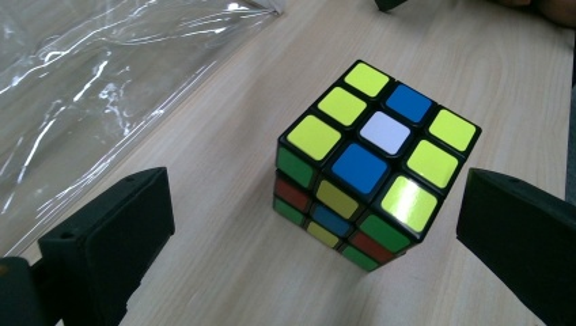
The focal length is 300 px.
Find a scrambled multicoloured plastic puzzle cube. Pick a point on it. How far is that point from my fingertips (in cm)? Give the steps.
Where the fingertips would meet: at (313, 182), depth ≈ 11.4 cm
Scrambled multicoloured plastic puzzle cube: at (375, 148), depth ≈ 10.2 cm
Forward = object depth − fingertip depth = 10.2 − 11.4 = -1.2 cm
Right of the fingertips ≈ 2.1 cm
Down from the fingertips ≈ -1.2 cm
Distance = √(forward² + right² + down²) = √((-1.2)² + 2.1² + (-1.2)²) = 2.7 cm
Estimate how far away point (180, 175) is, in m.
0.15
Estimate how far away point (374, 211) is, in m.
0.09
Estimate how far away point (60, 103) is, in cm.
16.9
